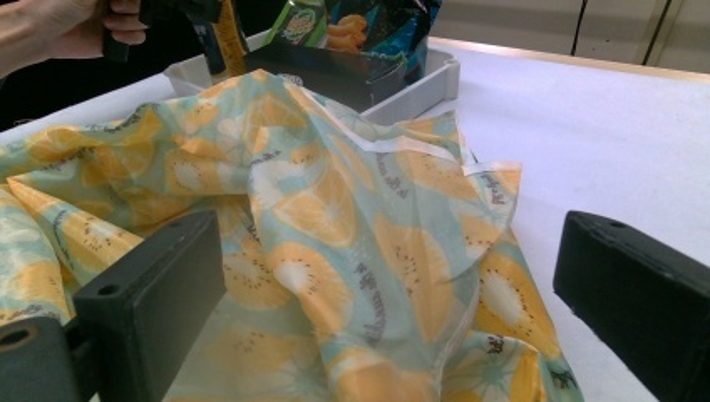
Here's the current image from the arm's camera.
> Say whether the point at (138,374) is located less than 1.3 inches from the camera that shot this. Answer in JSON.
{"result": false}
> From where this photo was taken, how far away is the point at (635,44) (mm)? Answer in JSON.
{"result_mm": 1211}
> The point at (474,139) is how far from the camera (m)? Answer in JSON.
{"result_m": 0.317}
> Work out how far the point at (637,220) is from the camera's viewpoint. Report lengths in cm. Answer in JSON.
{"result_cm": 22.7}
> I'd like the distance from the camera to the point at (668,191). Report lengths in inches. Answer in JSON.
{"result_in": 9.5}
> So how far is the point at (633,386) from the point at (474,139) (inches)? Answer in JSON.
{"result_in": 8.2}
